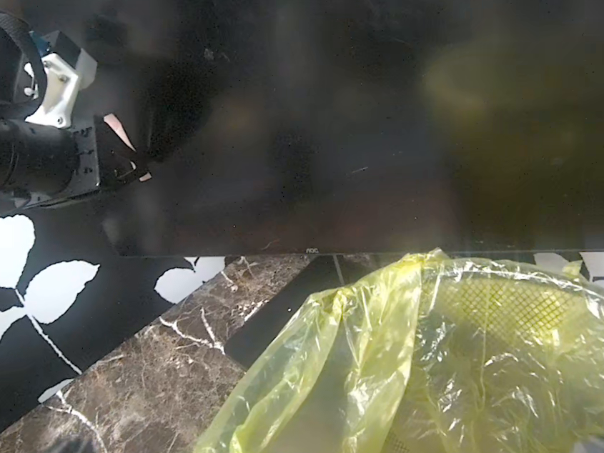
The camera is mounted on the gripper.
**Question:** How far away from the viewer does pixel x=281, y=289 sit?
a. 743 millimeters
b. 1519 millimeters
**Answer:** a

**Question:** Need depth of pixel x=312, y=354 from the camera.
a. 1028 millimeters
b. 420 millimeters
c. 657 millimeters
d. 268 millimeters
**Answer:** d

**Question:** What is the distance between the camera and pixel x=481, y=449?
a. 301 millimeters
b. 1173 millimeters
c. 594 millimeters
**Answer:** a

**Question:** What depth would a depth sensor at the camera report for pixel x=57, y=87?
a. 733 millimeters
b. 427 millimeters
**Answer:** b

**Question:** For my depth test, please say which of pixel x=60, y=96 and pixel x=520, y=396 is the farther object.
a. pixel x=520, y=396
b. pixel x=60, y=96
**Answer:** b

